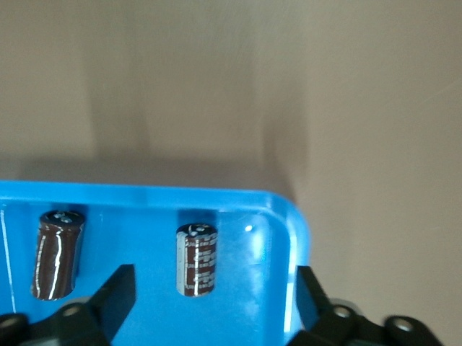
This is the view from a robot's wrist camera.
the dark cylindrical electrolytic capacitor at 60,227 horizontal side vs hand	Left.
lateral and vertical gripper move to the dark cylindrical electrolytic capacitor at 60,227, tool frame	Left 11.2 cm; up 2.3 cm.
